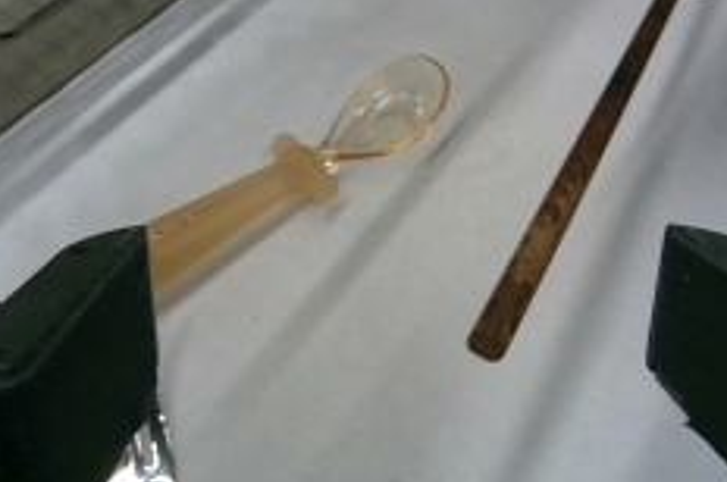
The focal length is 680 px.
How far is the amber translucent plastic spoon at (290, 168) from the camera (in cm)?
21.9
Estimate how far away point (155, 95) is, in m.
0.227
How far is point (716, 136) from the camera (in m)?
0.233
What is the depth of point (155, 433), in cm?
16.9
